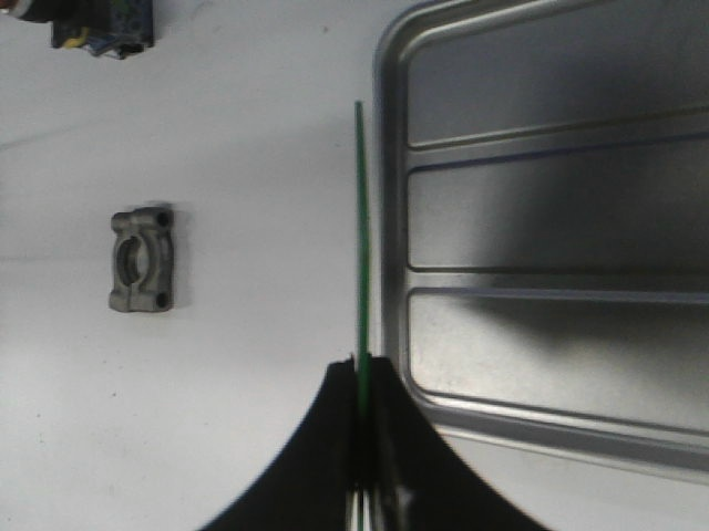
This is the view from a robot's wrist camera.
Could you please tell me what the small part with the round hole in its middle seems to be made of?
It seems to be made of dull grey metal.
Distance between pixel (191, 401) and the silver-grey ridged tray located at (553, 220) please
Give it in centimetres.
19.6 cm
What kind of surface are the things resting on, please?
A plain, pale, flat surface
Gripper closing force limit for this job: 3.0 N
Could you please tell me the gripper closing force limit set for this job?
3.0 N
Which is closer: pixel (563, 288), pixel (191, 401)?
pixel (563, 288)
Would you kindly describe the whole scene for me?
A small grey part with a round opening lies on the left, and a silver-grey tray with raised ridges fills much of the right. A thin green rod and a dark, blurry gripper reach in from the bottom, and part of a dark object shows at the top left corner.
